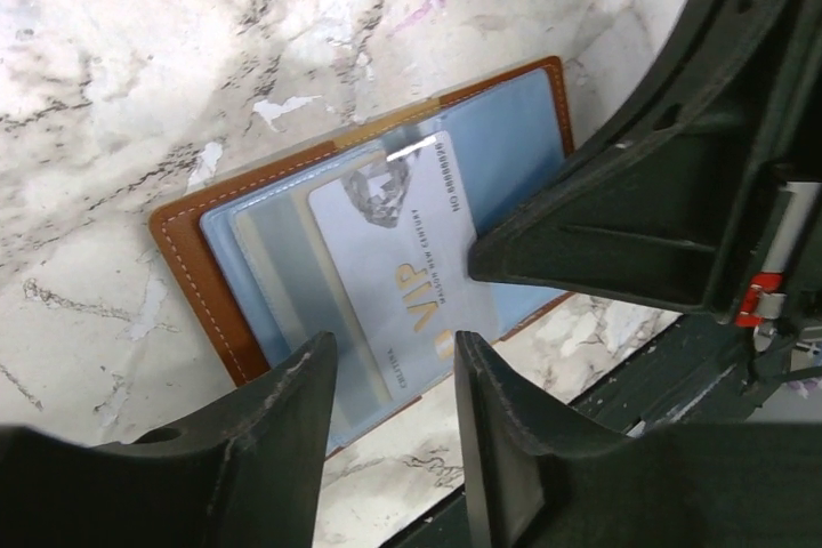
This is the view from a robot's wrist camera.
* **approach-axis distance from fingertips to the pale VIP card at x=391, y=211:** 41mm
